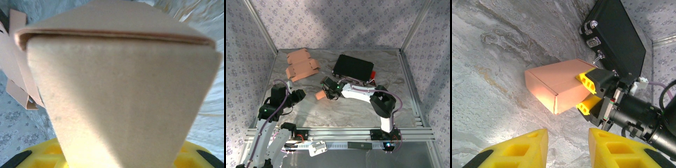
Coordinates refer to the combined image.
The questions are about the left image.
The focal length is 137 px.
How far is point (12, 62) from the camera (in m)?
0.293
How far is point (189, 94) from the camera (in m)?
0.044
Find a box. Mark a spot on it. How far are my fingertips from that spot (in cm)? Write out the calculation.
Where the fingertips would meet: at (113, 135), depth ≈ 9.3 cm
Box: at (119, 91), depth ≈ 4.4 cm
Ahead = object depth - fingertip depth = 4.4 - 9.3 = -4.9 cm
Right of the fingertips ≈ 0.1 cm
Down from the fingertips ≈ -3.3 cm
Straight-line distance = √(ahead² + right² + down²) = √((-4.9)² + 0.1² + (-3.3)²) = 5.9 cm
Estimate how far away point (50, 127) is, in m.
0.402
